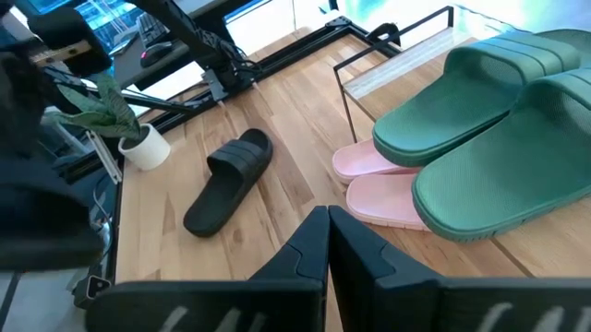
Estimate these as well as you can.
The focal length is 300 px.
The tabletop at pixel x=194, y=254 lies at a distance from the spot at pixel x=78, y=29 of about 0.391 meters.
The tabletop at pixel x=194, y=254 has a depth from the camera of 0.538 meters.
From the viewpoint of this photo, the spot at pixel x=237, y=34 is 1.078 meters away.
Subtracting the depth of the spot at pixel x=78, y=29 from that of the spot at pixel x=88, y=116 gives 0.335 meters.
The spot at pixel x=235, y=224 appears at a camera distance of 0.551 meters.
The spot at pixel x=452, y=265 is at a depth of 0.394 meters.
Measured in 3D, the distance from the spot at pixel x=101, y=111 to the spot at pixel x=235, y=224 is 0.393 meters.
